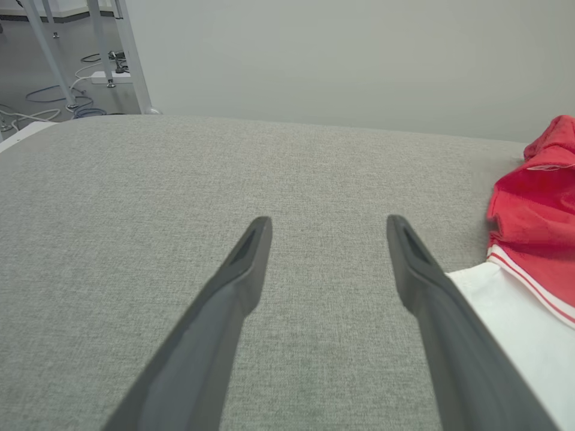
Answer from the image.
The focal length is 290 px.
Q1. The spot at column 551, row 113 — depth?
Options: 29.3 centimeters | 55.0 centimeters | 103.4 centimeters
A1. 55.0 centimeters

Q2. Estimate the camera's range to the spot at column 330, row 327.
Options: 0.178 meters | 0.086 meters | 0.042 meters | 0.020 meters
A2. 0.178 meters

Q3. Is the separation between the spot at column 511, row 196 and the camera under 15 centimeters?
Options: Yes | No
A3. No

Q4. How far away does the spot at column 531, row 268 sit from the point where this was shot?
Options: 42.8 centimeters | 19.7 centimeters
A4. 19.7 centimeters

